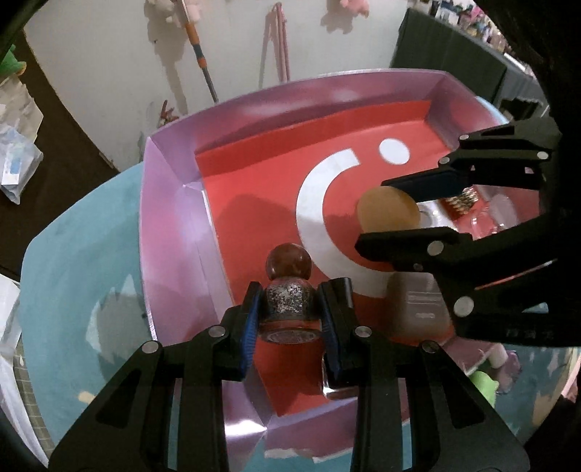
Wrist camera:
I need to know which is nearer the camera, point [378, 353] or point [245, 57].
point [378, 353]
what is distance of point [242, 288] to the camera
152 mm
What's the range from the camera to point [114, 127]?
790 mm
